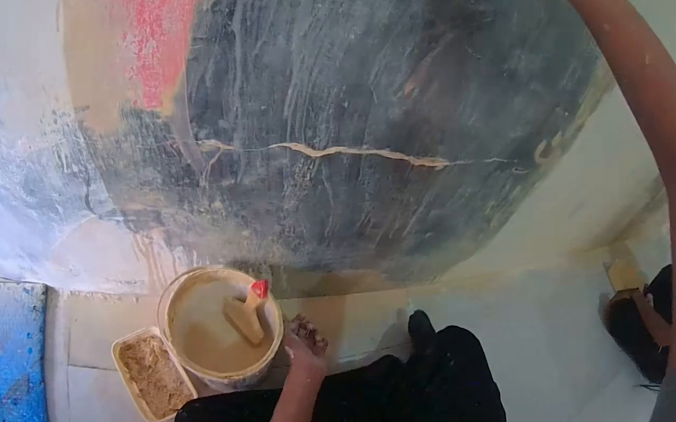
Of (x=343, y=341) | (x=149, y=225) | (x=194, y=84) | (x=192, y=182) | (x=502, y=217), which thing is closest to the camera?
(x=194, y=84)

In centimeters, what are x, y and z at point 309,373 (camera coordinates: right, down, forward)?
(-4.5, 24.4, 44.8)

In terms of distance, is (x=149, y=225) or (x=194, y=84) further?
(x=149, y=225)

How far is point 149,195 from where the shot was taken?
390 mm

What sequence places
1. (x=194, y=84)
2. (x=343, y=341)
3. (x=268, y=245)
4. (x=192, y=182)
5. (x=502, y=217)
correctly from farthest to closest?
(x=343, y=341) > (x=502, y=217) > (x=268, y=245) > (x=192, y=182) > (x=194, y=84)

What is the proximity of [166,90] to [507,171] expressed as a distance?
53.0 cm

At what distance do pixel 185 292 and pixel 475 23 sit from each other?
556 mm

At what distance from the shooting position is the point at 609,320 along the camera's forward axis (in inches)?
31.14

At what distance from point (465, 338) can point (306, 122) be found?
1.584ft

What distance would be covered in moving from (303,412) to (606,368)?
91.6 cm

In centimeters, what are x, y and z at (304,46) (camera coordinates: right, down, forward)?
(-3.5, -15.9, 28.9)

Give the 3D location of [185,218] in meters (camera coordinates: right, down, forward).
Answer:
(-0.224, 0.013, 0.443)

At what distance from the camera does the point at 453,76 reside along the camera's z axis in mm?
345

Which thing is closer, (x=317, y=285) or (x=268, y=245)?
(x=268, y=245)

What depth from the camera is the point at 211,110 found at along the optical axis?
322mm

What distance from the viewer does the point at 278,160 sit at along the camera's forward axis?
399 mm

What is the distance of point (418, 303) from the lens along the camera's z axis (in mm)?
770

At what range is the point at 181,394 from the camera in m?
0.480

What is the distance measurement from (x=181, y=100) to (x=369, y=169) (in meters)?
0.260

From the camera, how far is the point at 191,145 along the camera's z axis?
35.1cm

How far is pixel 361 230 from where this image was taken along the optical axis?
0.555m

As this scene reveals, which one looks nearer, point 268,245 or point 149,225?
point 149,225

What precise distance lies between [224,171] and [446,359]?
1.630ft
